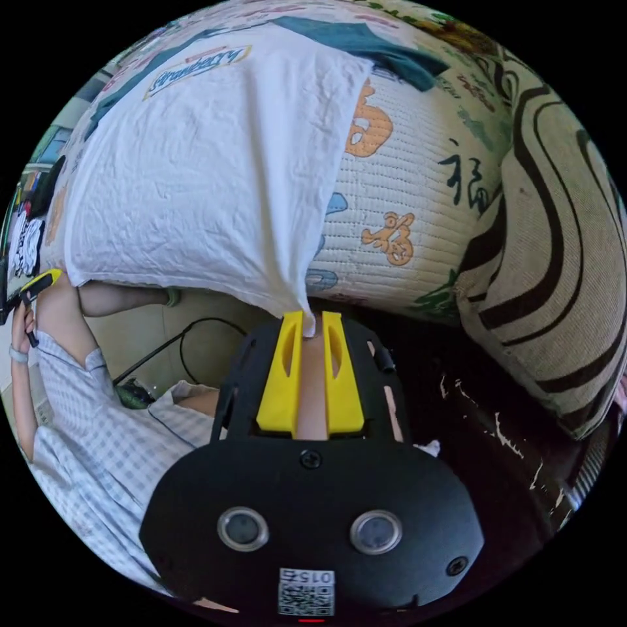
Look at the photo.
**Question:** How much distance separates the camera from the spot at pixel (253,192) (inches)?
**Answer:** 5.4 inches

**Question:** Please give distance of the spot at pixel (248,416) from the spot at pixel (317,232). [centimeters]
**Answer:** 14.5 centimeters

